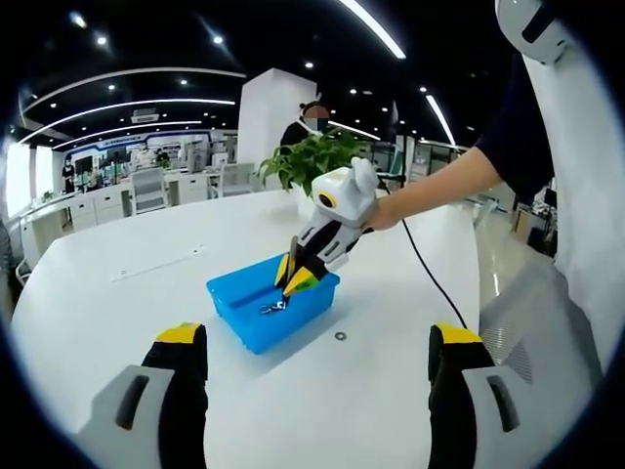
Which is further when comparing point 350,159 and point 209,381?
point 350,159

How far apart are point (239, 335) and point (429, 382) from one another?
24.2 cm

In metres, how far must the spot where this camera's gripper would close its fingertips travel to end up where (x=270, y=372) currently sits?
0.137

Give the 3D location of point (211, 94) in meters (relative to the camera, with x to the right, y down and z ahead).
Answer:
(-2.454, -3.292, 3.514)

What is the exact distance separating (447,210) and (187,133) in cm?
618.5

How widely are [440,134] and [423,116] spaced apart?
2.873ft

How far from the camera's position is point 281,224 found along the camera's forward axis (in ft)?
2.248

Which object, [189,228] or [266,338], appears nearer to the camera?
[266,338]

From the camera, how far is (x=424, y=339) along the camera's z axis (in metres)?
0.244

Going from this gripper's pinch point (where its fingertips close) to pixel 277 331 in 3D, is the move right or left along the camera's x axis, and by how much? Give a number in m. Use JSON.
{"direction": "left", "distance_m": 0.051}

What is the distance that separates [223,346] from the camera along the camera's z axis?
0.716 feet

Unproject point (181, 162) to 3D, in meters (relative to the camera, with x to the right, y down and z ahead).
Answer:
(-3.453, -1.854, 4.201)

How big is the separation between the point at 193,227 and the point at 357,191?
0.587 metres

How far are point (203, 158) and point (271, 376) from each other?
11.852ft

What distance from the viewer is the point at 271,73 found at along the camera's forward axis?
2.593 meters

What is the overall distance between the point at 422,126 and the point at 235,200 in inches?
209.68

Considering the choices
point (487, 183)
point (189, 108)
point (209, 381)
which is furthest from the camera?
point (189, 108)

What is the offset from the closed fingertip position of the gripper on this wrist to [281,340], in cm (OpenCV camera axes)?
(-4.9, 7.9, 12.8)

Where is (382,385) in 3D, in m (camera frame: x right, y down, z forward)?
(0.075, 0.171, 0.180)

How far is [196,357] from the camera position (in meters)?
0.068

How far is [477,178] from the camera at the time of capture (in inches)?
8.97

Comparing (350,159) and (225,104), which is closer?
(350,159)

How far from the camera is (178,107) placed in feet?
12.416

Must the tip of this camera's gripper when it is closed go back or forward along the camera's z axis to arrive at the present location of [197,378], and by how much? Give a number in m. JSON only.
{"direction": "back", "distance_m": 0.056}

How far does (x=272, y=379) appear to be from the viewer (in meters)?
0.185

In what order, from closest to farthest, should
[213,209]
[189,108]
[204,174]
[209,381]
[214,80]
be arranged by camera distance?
[209,381]
[213,209]
[204,174]
[214,80]
[189,108]

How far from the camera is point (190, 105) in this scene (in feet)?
12.476
